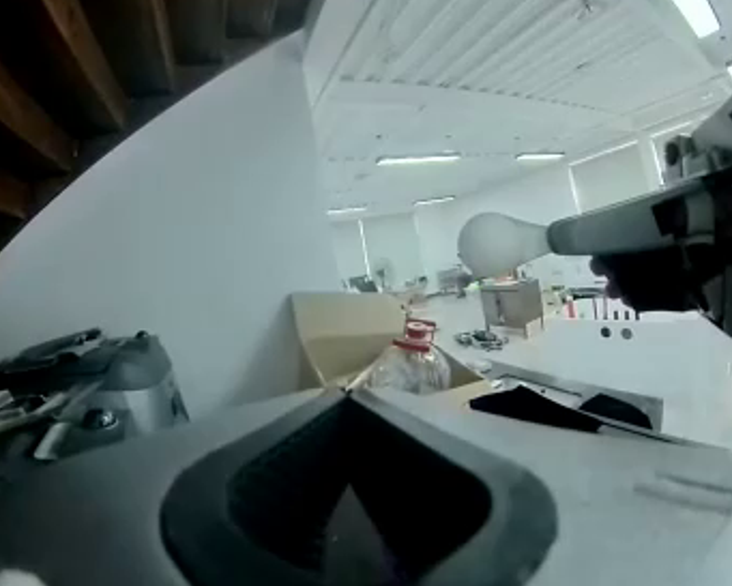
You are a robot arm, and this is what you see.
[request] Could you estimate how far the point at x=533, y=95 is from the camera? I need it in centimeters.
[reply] From the lens, the point at x=533, y=95 is about 282.0 centimeters away.
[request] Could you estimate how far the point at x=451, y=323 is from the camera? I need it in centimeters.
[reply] From the lens, the point at x=451, y=323 is about 534.0 centimeters away.
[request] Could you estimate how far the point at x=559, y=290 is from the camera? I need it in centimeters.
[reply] From the lens, the point at x=559, y=290 is about 572.5 centimeters away.
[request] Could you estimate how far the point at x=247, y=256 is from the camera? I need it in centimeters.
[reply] From the lens, the point at x=247, y=256 is about 138.5 centimeters away.
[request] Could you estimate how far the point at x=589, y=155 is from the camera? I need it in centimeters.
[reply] From the lens, the point at x=589, y=155 is about 475.1 centimeters away.
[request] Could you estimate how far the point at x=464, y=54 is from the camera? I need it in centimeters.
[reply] From the lens, the point at x=464, y=54 is about 197.4 centimeters away.
